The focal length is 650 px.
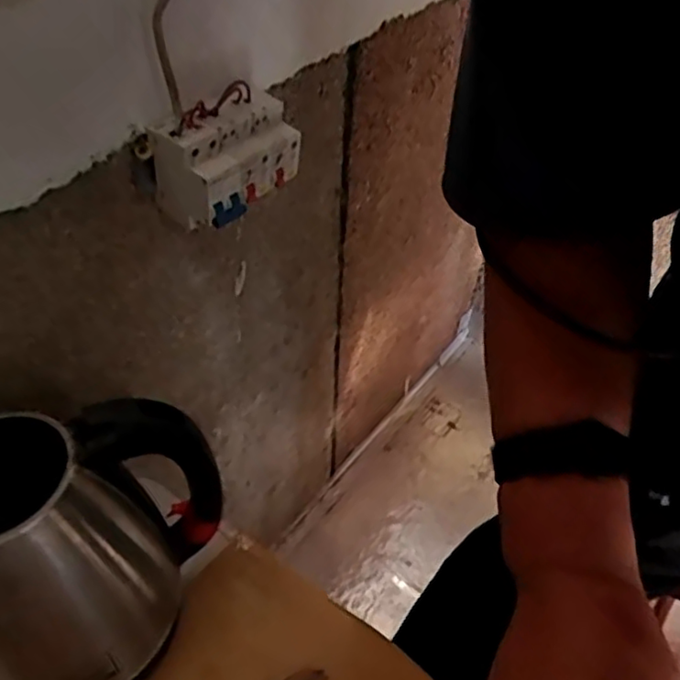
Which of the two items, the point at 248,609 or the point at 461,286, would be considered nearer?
the point at 248,609

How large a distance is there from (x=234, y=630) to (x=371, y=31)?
0.573 metres

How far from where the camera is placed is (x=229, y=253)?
65.3 centimetres

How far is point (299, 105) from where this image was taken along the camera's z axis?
0.609m

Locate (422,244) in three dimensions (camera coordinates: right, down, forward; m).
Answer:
(0.131, -0.153, 1.034)

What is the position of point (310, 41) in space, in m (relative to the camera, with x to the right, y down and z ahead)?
(-0.026, -0.265, 0.576)

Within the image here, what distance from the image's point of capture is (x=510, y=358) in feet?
1.152

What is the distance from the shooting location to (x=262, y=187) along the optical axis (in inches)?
20.71

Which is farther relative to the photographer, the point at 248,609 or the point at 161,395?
the point at 161,395

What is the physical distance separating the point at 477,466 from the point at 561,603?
100.7cm

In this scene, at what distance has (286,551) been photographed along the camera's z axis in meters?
1.170

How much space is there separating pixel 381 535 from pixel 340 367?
1.206 ft

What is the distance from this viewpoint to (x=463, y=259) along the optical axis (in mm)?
1232

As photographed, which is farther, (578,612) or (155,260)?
(155,260)

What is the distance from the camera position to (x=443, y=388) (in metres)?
1.410

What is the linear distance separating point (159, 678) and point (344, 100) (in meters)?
0.556

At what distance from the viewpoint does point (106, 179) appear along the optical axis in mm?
478

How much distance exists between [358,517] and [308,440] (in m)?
0.248

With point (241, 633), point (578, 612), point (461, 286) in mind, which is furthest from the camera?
point (461, 286)

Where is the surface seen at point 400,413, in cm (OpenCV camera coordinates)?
(12.5, 15.4, 135.2)

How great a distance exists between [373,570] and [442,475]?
0.229 metres

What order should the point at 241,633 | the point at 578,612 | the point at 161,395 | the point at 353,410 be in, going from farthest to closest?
the point at 353,410 > the point at 161,395 > the point at 241,633 > the point at 578,612

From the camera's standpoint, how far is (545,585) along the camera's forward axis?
0.293m
